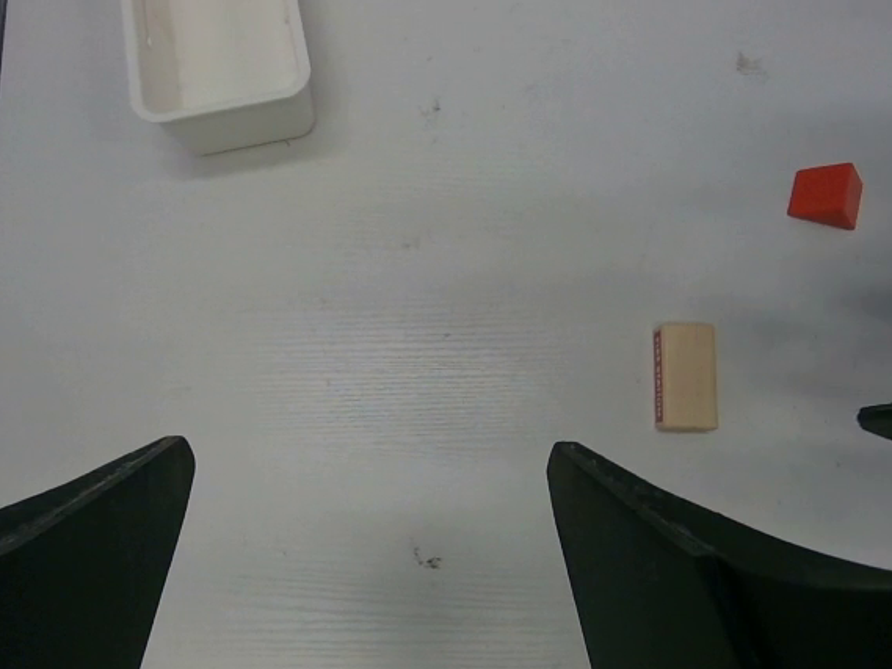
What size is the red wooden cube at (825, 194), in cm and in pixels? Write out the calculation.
Real size ≈ 3.3 cm
Edge pixels: (820, 223), (832, 164)
Size in pixels = √((832 − 820)² + (223 − 164)²) = 60 px
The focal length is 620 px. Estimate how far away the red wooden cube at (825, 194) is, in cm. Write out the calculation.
Depth = focal length × real size / size in pixels = 620 × 3.3 / 60 = 34.1 cm
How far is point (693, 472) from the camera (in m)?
0.341
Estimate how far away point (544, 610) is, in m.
0.337
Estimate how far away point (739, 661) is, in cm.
7.0
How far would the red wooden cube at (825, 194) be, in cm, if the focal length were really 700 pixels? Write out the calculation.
Depth = focal length × real size / size in pixels = 700 × 3.3 / 60 = 38.5 cm
